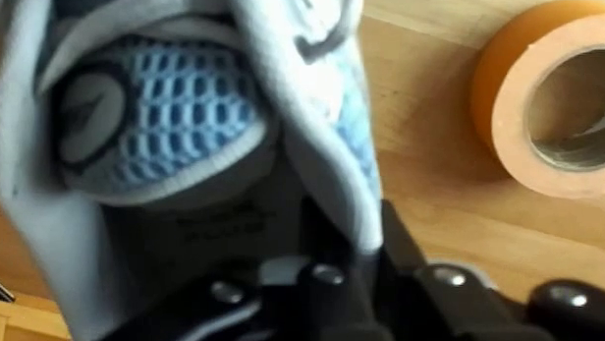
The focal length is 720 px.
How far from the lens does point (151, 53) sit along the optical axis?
0.119m

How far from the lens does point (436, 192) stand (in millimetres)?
527

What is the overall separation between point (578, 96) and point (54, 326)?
36.3 centimetres

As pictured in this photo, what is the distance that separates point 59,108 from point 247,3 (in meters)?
0.040

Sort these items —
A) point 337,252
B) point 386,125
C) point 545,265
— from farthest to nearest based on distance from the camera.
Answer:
point 545,265 → point 386,125 → point 337,252

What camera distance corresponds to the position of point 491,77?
18.27 inches

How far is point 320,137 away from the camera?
0.125 metres

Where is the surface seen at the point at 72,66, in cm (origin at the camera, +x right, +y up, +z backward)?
(-4.1, 1.8, -12.3)

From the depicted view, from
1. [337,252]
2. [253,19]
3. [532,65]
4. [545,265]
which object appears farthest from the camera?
[545,265]

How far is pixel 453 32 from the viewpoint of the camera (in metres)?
0.480

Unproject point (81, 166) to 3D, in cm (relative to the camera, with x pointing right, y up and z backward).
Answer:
(-3.9, 0.1, -12.4)

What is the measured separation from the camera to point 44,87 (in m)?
0.122

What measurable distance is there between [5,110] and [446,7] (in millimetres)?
391

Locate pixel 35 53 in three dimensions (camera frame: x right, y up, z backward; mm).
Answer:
(-46, 20, -120)

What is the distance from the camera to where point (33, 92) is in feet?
0.400

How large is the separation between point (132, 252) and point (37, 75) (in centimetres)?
4.7

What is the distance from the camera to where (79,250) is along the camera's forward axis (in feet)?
0.485

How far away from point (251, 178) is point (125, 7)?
42 millimetres

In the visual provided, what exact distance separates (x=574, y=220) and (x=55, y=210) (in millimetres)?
474

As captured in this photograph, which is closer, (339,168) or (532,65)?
(339,168)

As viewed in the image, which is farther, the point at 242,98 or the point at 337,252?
the point at 337,252

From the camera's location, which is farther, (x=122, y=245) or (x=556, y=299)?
(x=122, y=245)

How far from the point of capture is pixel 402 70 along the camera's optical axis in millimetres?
487
